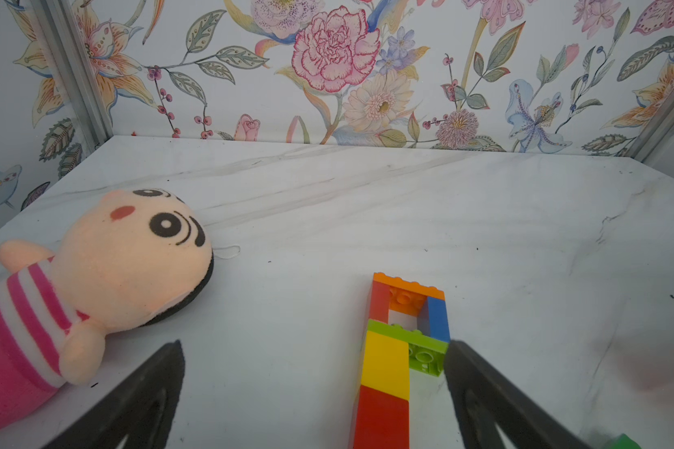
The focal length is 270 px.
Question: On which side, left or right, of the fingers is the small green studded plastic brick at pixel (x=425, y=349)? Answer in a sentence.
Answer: Compared with the jaws, the small green studded plastic brick at pixel (x=425, y=349) is off to the right.

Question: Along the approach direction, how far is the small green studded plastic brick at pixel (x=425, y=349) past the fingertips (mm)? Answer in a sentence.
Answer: Only counting the approach direction, the small green studded plastic brick at pixel (x=425, y=349) is forward of the fingertip plane by 74 mm.

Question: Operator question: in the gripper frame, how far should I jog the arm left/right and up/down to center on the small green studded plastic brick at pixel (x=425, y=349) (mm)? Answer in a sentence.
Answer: The sideways and vertical offset from the gripper's axis to the small green studded plastic brick at pixel (x=425, y=349) is 83 mm to the right and 95 mm down.

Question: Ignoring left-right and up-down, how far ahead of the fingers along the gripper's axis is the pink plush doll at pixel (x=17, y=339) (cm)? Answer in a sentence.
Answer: The remaining forward travel before the fingers are even with the pink plush doll at pixel (x=17, y=339) is 4.5 cm.

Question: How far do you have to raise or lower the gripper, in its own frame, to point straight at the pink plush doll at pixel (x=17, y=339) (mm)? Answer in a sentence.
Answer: In the tool frame, the vertical correction needed to align with the pink plush doll at pixel (x=17, y=339) is 49 mm down.

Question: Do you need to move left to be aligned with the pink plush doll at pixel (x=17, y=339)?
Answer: Yep.

